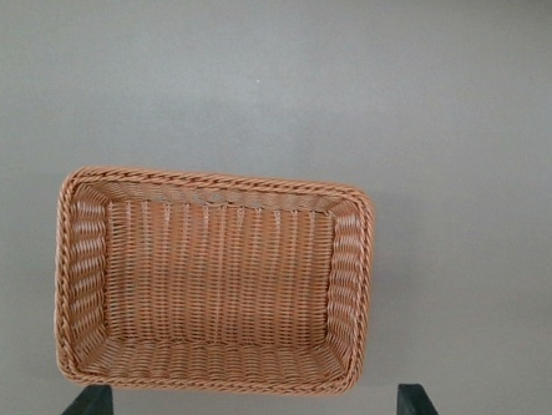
Along the camera's viewing axis, the surface at column 236, row 232 is 59.3cm out.
Measured point to point, the surface at column 193, row 252 and the surface at column 125, row 5 are 30.1cm apart.
Along the camera's viewing axis, the surface at column 365, row 315 is 54.4cm out.
The camera sees the surface at column 436, row 303 at a depth of 61.8cm.
The camera sees the surface at column 125, row 5 at a depth of 56.6cm.
Between the surface at column 100, row 395 and the surface at column 550, row 222, the one that comes first in depth is the surface at column 100, row 395.
In camera coordinates, the surface at column 193, row 252 has a depth of 59.2cm.
The surface at column 365, row 315 and the surface at column 436, row 303 are 13.0cm apart.
